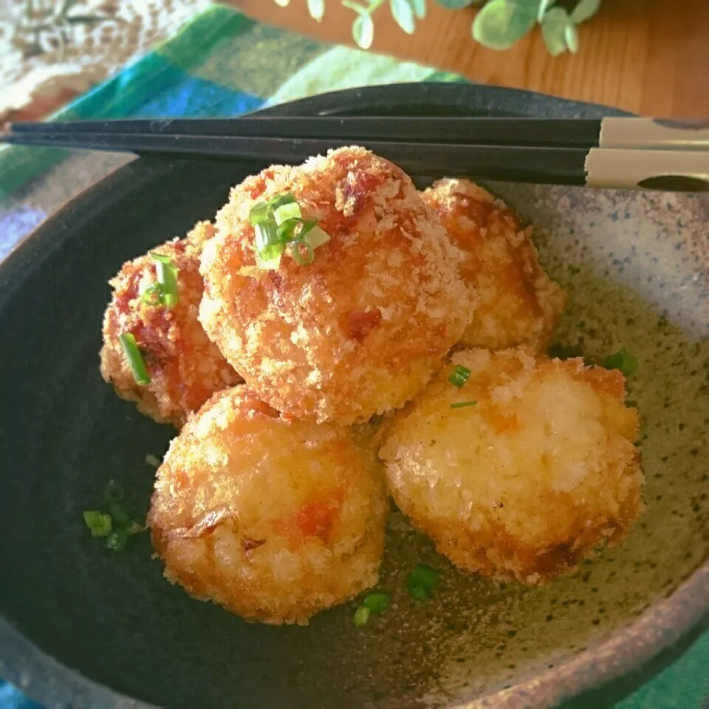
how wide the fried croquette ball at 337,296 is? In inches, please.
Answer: 2.3 inches.
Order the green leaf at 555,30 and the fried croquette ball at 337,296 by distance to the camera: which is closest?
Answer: The fried croquette ball.
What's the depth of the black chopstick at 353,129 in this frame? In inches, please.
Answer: 11.3 inches.
